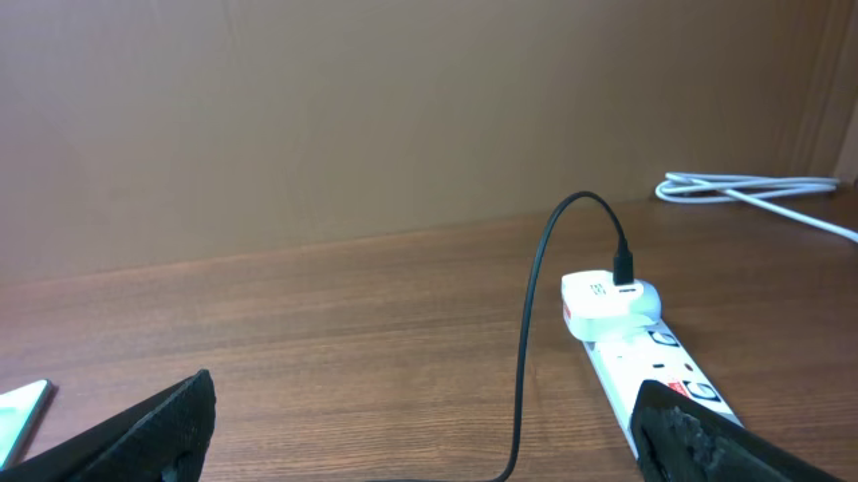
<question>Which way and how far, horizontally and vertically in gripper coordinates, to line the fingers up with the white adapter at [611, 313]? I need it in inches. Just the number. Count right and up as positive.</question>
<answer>(+5.4, -4.5)</answer>
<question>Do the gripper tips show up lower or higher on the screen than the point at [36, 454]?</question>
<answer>higher</answer>
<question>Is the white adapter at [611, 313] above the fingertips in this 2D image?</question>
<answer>yes</answer>
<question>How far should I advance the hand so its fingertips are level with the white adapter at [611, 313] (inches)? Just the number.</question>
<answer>7.9</answer>
